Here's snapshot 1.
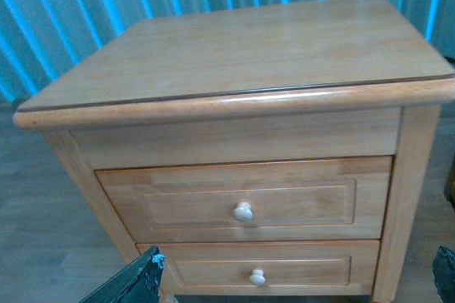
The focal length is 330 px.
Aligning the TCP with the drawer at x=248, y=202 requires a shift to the left.
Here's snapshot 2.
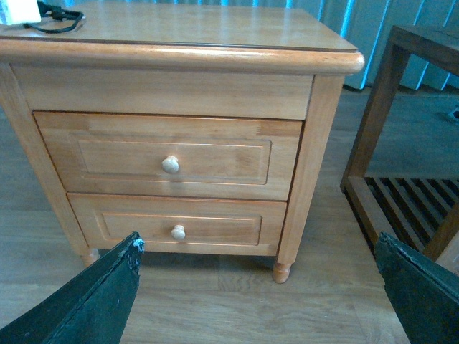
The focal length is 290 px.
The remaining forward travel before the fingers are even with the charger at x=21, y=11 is 0.327 m.
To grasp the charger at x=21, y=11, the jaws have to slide left.
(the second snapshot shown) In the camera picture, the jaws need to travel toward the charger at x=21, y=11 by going up.
